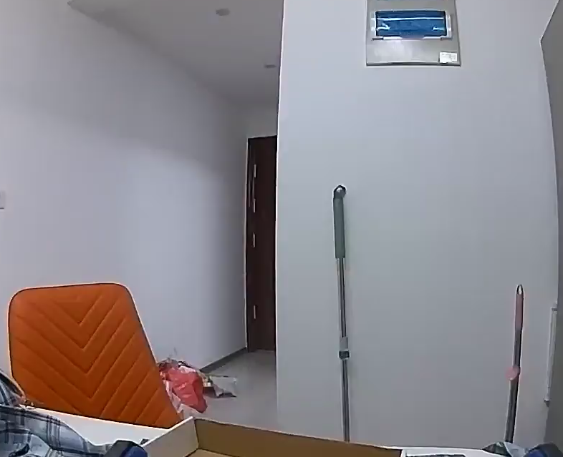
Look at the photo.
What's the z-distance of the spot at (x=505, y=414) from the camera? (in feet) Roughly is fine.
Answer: Depth: 4 ft.
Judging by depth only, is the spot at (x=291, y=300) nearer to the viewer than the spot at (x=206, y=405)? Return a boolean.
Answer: True
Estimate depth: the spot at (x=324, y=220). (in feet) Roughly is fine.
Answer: Around 5 ft.
